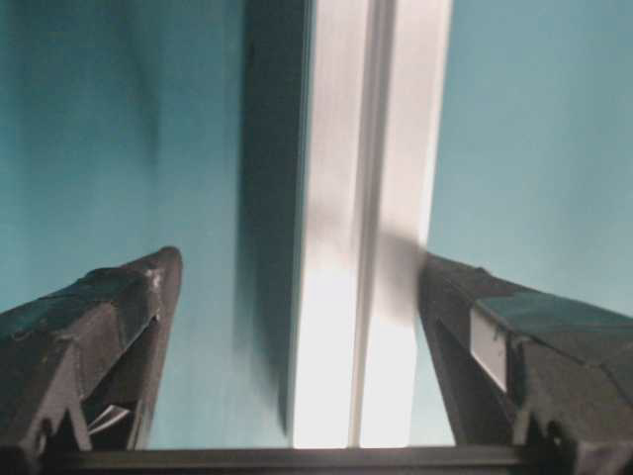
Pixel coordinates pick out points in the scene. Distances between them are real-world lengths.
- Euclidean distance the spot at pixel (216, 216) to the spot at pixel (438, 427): 106 millimetres
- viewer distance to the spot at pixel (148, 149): 186 millimetres
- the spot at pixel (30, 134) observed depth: 185 millimetres
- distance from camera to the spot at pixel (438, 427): 218 millimetres
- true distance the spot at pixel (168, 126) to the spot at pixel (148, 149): 9 millimetres
